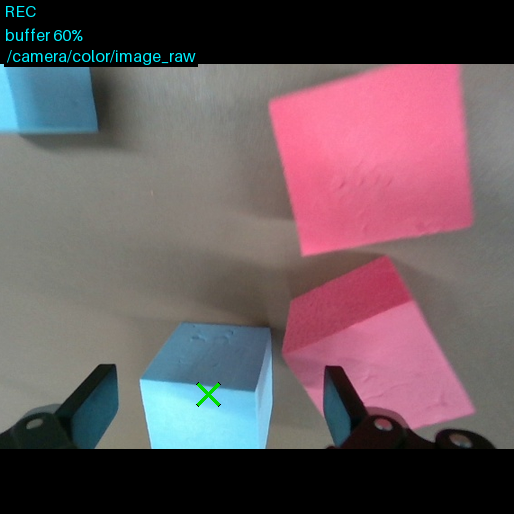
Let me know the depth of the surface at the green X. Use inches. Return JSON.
{"answer_in": 6.8}
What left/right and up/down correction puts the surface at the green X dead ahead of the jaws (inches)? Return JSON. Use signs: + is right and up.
{"right_in": -0.3, "up_in": -0.4}
